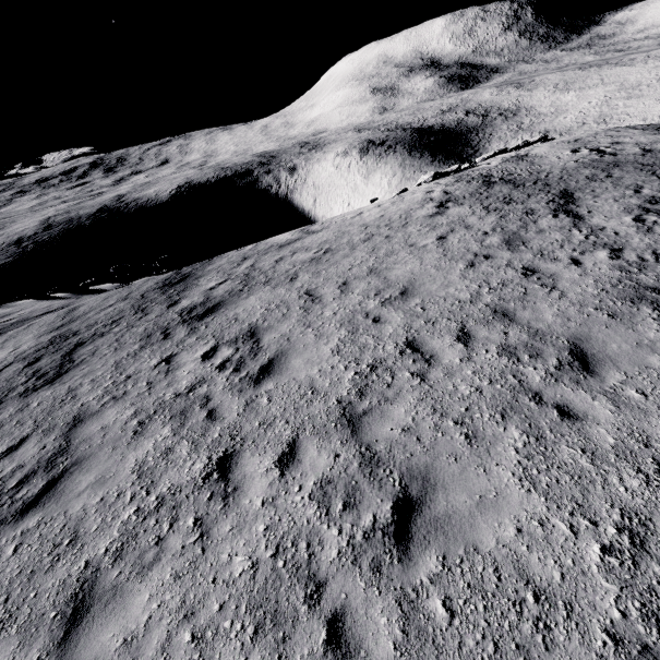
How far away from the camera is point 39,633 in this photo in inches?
156

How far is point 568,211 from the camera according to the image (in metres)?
11.5

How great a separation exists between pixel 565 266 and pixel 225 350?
8.48m

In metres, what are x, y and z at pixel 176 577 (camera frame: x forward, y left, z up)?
(4.19, 1.85, -2.97)

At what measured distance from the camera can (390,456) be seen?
5.02 metres

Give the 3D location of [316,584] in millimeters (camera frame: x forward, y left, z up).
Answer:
(3838, 144, -2781)

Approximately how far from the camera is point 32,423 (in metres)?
7.43

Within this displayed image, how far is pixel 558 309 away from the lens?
715 centimetres

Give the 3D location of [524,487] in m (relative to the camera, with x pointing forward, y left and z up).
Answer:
(4.29, -2.36, -1.91)

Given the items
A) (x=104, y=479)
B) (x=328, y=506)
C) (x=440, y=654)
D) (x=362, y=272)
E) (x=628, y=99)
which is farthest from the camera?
(x=628, y=99)

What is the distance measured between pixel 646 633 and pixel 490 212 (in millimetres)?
12512

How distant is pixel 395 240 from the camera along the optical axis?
12.5 m

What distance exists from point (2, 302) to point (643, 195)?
233 feet

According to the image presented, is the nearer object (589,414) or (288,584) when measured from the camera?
(288,584)

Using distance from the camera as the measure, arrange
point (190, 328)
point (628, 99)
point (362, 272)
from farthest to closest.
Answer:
point (628, 99)
point (362, 272)
point (190, 328)

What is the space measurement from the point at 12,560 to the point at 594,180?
19247mm

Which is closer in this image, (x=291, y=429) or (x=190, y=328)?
(x=291, y=429)

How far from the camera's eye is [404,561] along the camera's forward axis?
387 cm

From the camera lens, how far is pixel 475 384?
586 cm

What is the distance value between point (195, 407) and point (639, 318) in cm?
847

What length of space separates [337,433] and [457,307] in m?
4.27

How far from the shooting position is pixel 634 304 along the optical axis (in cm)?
679

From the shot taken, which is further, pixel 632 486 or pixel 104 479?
pixel 104 479
